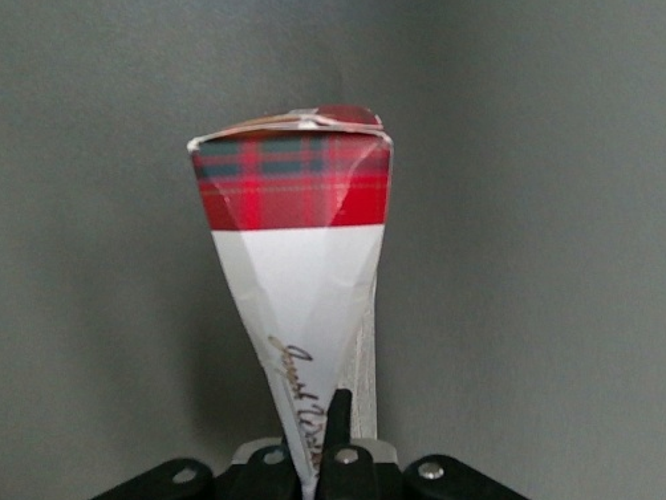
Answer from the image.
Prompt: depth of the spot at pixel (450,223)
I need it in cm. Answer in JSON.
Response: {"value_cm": 24}

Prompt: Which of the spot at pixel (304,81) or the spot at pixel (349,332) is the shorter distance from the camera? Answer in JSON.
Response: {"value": "spot at pixel (349,332)"}

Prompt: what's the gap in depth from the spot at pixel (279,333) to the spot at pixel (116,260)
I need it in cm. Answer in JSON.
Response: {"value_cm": 10}

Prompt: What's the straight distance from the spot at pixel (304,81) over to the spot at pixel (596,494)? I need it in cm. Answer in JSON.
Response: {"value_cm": 28}

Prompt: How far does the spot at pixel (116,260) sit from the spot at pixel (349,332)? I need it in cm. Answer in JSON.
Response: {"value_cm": 14}

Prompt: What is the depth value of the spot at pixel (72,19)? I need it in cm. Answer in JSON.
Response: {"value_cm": 20}

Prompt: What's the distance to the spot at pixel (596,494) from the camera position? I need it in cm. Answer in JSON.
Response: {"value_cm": 29}

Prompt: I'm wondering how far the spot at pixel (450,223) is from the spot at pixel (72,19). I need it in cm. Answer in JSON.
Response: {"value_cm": 17}

